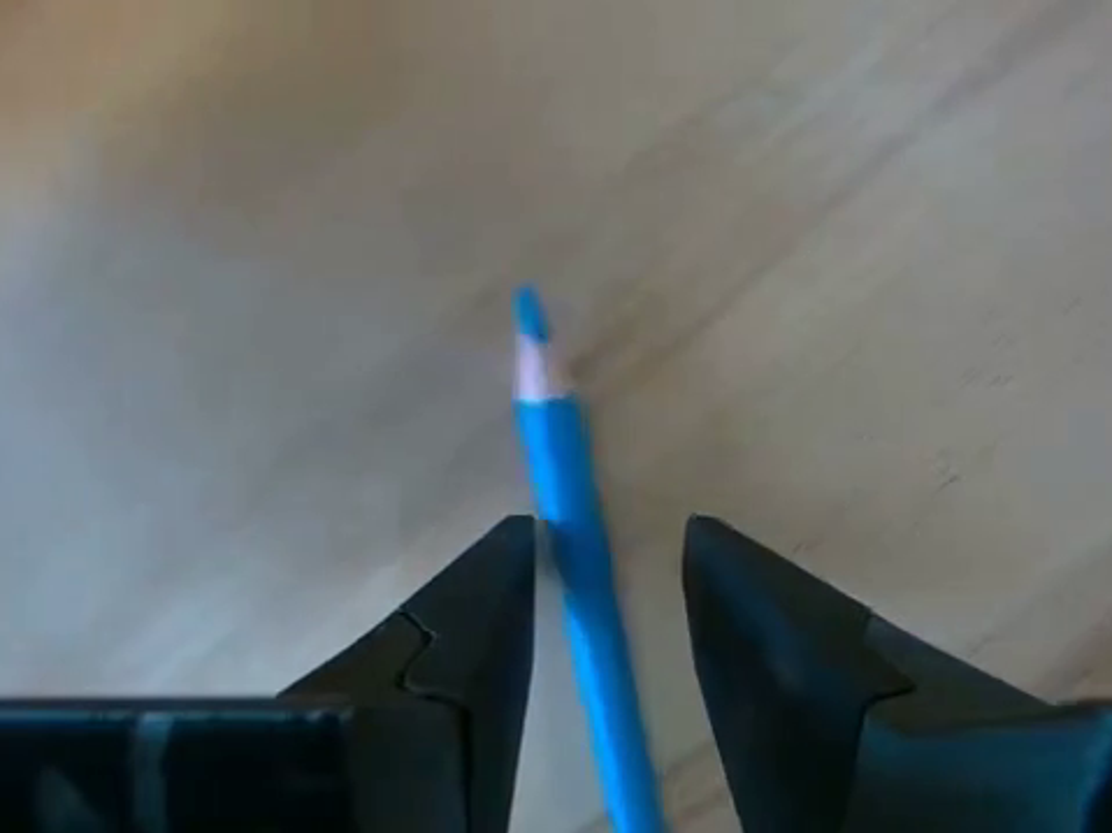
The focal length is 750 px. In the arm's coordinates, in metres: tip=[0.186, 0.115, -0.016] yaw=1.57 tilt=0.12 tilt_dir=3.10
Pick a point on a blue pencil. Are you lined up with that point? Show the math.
Blue pencil: pixel (553, 430)
Spot straight below the gripper: (622, 555)
Offset right in the picture ≈ -0.010 m
Offset up in the picture ≈ 0.019 m
Picture right, in the arm's axes = (cos(yaw), sin(yaw)) = (cos(1.57), sin(1.57)) = (0.001, 1.000)
Picture up, in the arm's axes = (-sin(yaw), cos(yaw)) = (-1.000, 0.001)
Move = offset right * picture right + offset up * picture up = -0.010 * (0.001, 1.000) + 0.019 * (-1.000, 0.001) = (-0.019, -0.010) m
Target = tip + move = (0.186, 0.115) + (-0.019, -0.010) = (0.167, 0.105) m
Distance to move = sqrt((-0.019)^2 + (-0.010)^2) = 0.021 m
Lined up (within 0.02 m)? 0.021 >= 0.02, so no
